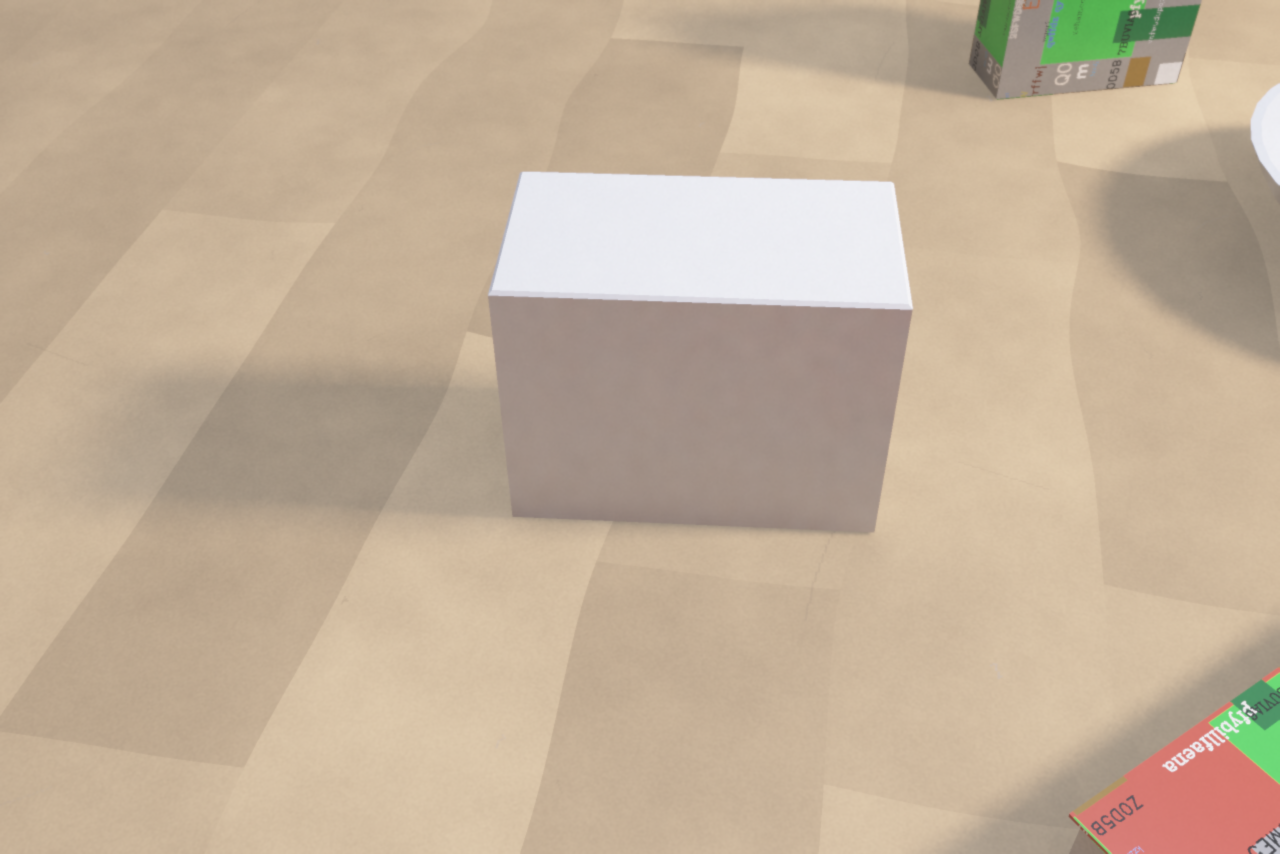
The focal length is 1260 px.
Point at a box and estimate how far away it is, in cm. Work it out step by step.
Position in the image: (699, 348)
Edge pixels: (493, 340), (903, 358)
Apparent size = √((903 - 493)² + (358 - 340)²) = 410 px
Physical size ≈ 8.5 cm
Distance from the camera = focal length × physical size / apparent size = 1260 × 8.5 / 410 = 26.1 cm
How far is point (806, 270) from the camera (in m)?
0.260
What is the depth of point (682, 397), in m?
0.271
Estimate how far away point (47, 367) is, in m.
0.345
